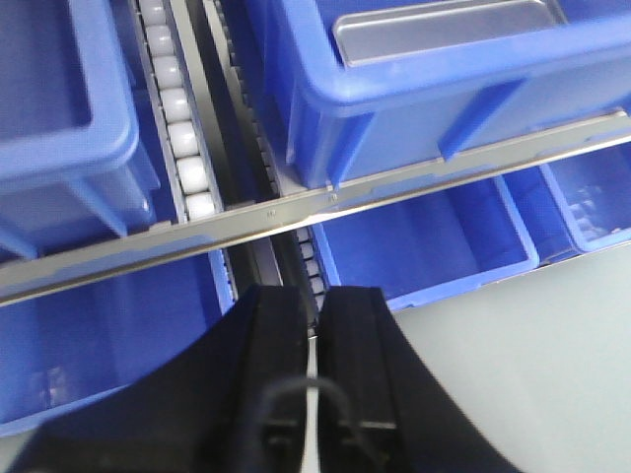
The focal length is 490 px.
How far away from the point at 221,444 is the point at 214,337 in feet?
0.086

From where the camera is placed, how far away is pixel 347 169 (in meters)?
0.365

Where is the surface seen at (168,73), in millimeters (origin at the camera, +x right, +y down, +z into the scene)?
(-124, -129, 446)

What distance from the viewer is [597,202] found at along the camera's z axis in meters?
1.058

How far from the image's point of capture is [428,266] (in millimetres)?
979

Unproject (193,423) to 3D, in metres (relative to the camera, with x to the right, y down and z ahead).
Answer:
(-0.014, 0.027, 0.064)

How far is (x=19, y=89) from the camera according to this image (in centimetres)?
41.6

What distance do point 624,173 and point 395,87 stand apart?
1.027 metres

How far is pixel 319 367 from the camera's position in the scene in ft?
0.312

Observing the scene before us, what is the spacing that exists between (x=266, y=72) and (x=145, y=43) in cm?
12.9

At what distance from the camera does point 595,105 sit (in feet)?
1.381

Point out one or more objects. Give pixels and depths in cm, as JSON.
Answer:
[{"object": "silver tray", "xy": [444, 30], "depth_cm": 50.7}]

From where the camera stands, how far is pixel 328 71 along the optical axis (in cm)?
24.5

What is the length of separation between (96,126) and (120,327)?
0.711 metres

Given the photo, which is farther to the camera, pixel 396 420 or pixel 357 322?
pixel 357 322

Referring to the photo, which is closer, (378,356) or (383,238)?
(378,356)

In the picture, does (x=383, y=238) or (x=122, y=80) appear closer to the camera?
(x=122, y=80)

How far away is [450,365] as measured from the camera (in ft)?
3.491
